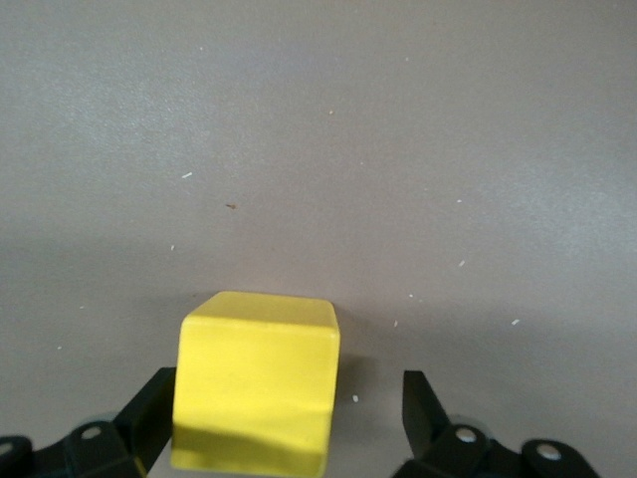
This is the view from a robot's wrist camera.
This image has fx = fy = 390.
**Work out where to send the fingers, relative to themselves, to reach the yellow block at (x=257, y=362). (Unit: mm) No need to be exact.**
9 to the left, 27 up, 42 back

